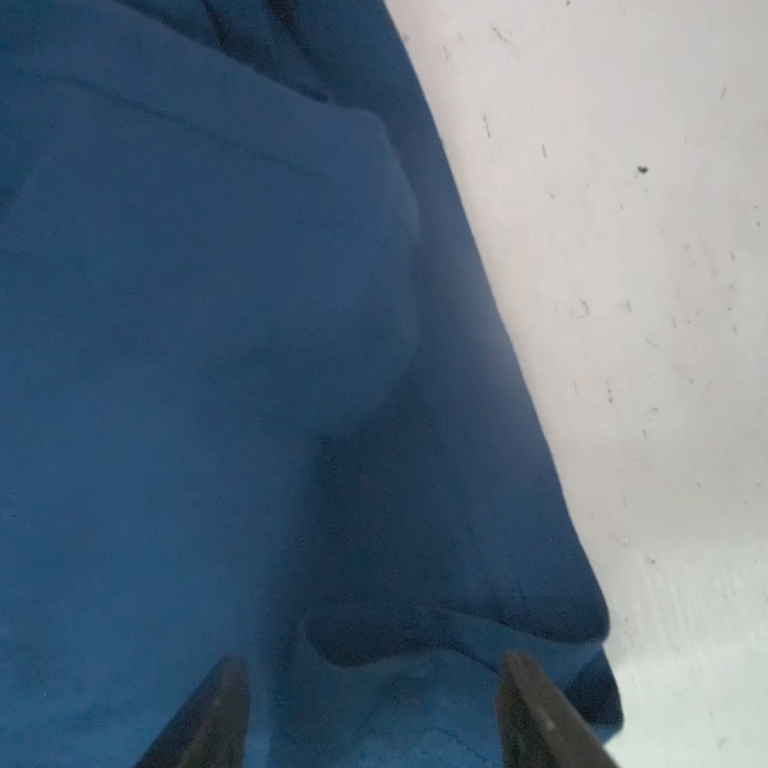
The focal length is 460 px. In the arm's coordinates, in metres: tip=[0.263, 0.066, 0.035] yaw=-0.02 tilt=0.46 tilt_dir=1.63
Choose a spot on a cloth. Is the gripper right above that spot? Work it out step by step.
Cloth: pixel (104, 409)
Going straight down, the gripper lands at: (348, 608)
Gap right in the image ≈ -0.058 m
Gap up in the image ≈ 0.049 m
Image right, in the arm's axes = (cos(yaw), sin(yaw)) = (cos(-0.02), sin(-0.02)) = (1.000, -0.020)
Image up, in the arm's axes = (-sin(yaw), cos(yaw)) = (0.020, 1.000)
Move = gap right * image right + gap up * image up = -0.058 * (1.000, -0.020) + 0.049 * (0.020, 1.000) = (-0.057, 0.050) m
New position = tip + move = (0.263, 0.066) + (-0.057, 0.050) = (0.206, 0.116) m
Distance to move = sqrt((-0.057)^2 + 0.050^2) = 0.076 m
Lined up (within 0.02 m)? 0.076 >= 0.02, so no
